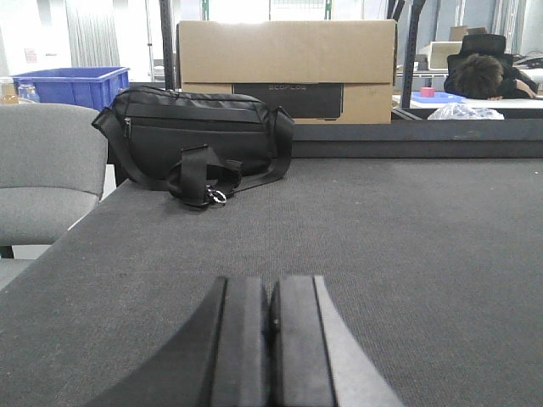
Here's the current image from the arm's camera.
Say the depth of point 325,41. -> 33.7 in
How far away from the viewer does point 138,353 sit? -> 13.5 in
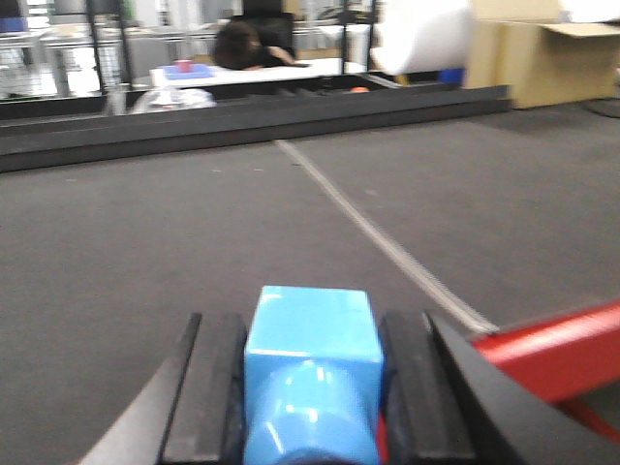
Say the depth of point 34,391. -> 19.6 in
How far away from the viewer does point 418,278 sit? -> 27.3 in
